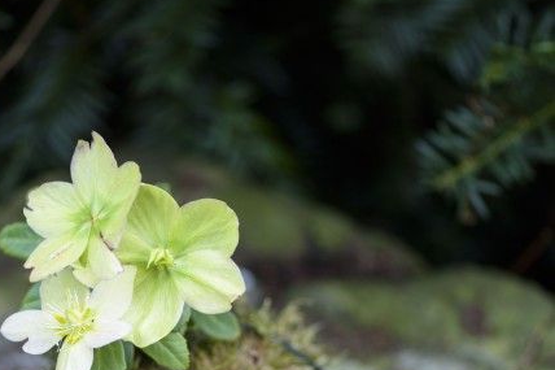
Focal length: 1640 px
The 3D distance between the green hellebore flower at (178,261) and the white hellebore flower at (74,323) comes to 5.5 cm.
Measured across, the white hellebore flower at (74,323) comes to 5.7 cm.
